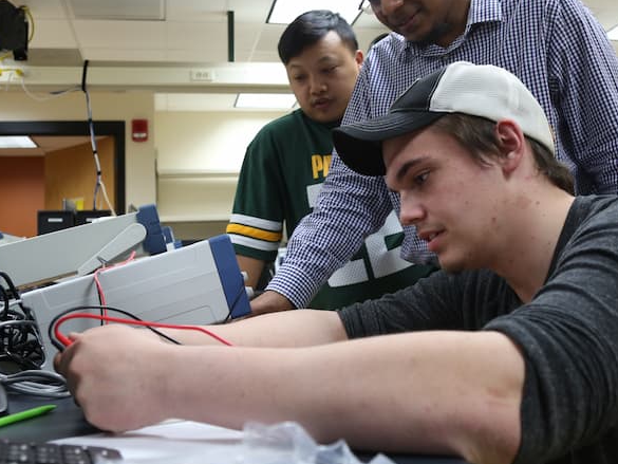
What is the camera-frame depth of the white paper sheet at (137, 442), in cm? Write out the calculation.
Edge pixels: (55, 442), (242, 432)
Physical span across the view ≈ 14.8 cm
Span in the image = √((242 − 55)² + (442 − 432)²) = 187 px
Focal length ≈ 710 px
Distance = focal length × physical span ÷ span in the image = 710 × 14.8 ÷ 187 = 56.2 cm
